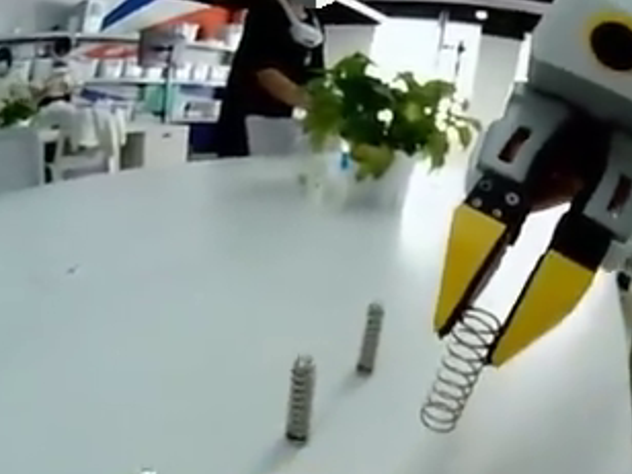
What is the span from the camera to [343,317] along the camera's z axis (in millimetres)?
413

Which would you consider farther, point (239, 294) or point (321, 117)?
point (321, 117)

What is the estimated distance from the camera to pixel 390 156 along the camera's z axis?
0.861m

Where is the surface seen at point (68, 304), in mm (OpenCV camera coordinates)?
(-251, 54, 384)

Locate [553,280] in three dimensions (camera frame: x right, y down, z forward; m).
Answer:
(0.082, 0.013, 0.135)

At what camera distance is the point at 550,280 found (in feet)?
0.444

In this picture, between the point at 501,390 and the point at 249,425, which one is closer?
the point at 249,425

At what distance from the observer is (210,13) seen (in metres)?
4.904

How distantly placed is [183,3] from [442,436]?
5.687 meters

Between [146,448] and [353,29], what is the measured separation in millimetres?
6380

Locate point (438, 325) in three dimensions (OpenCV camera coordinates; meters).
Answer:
(0.042, 0.030, 0.143)

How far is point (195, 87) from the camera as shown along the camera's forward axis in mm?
4648

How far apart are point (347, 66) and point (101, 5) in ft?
15.596

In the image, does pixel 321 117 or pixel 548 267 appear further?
pixel 321 117

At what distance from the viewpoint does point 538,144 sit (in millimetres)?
168

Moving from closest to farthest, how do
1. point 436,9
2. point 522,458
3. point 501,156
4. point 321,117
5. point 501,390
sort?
point 501,156, point 522,458, point 501,390, point 321,117, point 436,9

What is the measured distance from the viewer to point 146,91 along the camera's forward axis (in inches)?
156.76

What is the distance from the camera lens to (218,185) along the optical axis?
3.193 feet

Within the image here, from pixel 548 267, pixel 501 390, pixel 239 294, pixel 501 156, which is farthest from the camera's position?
pixel 239 294

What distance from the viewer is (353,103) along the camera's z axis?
906mm

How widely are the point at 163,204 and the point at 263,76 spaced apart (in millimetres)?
812

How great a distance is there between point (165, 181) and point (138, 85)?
399.2cm

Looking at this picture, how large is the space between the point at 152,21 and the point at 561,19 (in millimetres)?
5547
